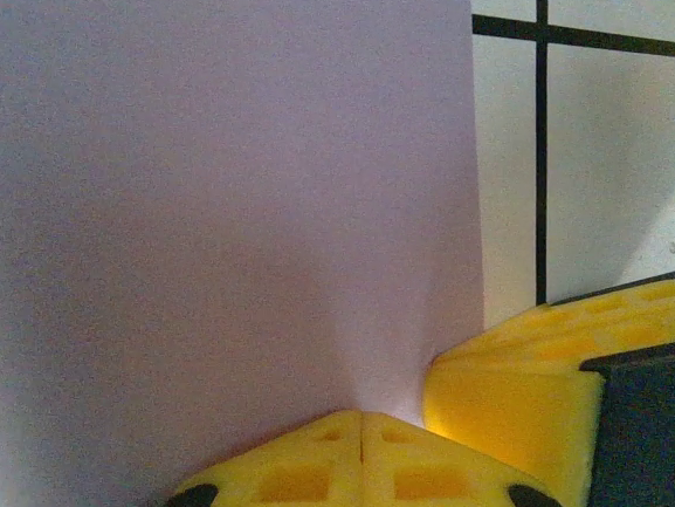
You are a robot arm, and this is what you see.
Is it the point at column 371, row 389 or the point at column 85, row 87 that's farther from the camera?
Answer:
the point at column 371, row 389
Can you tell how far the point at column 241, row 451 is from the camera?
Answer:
8.3 cm
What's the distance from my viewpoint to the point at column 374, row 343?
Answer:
9.4 cm
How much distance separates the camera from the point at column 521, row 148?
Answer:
10.8 cm
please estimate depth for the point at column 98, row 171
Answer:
6.8 cm
